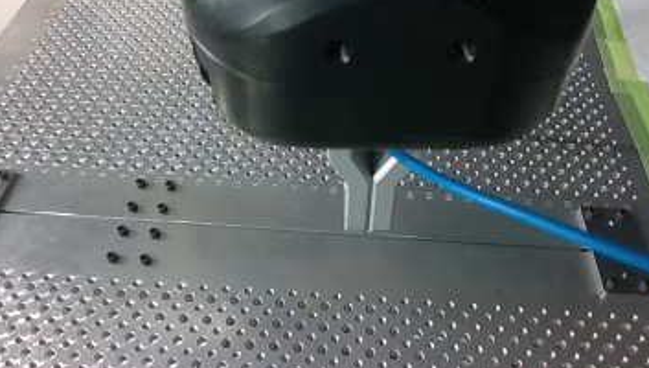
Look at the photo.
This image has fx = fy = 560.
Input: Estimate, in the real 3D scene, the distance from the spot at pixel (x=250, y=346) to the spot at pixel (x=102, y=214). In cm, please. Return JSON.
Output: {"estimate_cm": 20.7}
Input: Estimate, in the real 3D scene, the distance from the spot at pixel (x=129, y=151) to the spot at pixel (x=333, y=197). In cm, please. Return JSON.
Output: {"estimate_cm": 22.8}
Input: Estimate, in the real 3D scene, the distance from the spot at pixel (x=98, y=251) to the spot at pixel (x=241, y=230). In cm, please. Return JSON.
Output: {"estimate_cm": 13.3}
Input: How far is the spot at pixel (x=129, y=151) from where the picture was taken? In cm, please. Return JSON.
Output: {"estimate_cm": 60.6}
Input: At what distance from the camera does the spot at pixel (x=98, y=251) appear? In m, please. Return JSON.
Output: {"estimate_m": 0.522}
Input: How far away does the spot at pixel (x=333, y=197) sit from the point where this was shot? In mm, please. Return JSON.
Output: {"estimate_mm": 570}
